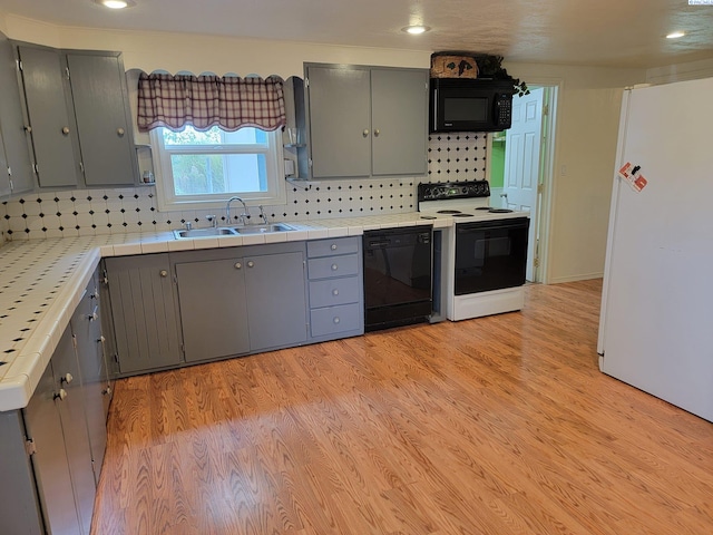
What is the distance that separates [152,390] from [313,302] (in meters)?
1.22

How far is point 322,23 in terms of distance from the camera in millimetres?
2943

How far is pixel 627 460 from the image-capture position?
2.14 m

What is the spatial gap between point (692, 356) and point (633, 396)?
1.32 feet

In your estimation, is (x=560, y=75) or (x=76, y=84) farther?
(x=560, y=75)

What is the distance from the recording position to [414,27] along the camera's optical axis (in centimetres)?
308

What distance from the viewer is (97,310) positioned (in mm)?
2494

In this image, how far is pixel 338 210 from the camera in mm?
4035

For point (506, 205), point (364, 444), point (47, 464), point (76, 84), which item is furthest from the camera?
point (506, 205)

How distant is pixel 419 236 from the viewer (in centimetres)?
372

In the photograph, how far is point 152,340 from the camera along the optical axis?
10.1ft

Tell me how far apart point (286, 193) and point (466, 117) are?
65.1 inches

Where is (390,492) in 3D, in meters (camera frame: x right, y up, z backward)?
(0.14, -0.94, -1.97)

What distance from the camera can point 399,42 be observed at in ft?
11.5

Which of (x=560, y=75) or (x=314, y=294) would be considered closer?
(x=314, y=294)

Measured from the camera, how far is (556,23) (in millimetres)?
3098

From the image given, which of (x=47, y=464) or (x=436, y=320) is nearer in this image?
(x=47, y=464)

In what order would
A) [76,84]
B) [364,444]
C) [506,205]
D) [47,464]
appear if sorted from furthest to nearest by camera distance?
[506,205] > [76,84] > [364,444] > [47,464]

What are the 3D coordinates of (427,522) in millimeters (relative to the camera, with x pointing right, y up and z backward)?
(269, -969, -1795)

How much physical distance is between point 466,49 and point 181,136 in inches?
92.6

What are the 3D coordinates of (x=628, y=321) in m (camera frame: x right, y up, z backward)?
(1.61, -0.32, -2.78)

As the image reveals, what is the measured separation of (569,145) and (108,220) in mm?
4335

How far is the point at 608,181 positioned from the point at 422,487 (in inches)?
174
